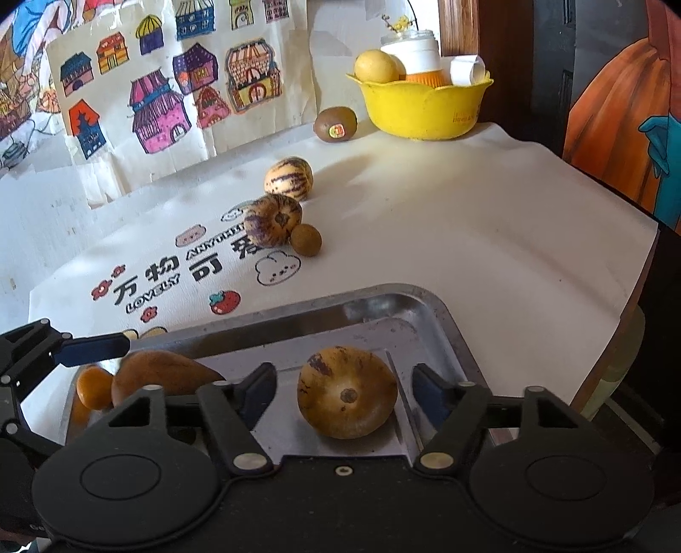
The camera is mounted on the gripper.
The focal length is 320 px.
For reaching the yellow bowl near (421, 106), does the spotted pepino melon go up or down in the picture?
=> up
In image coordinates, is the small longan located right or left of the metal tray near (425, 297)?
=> left
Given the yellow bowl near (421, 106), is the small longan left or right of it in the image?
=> left
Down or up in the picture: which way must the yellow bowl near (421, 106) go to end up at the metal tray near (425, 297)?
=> down
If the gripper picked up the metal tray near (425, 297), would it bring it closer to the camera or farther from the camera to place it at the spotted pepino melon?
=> closer
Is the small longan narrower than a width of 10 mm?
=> No
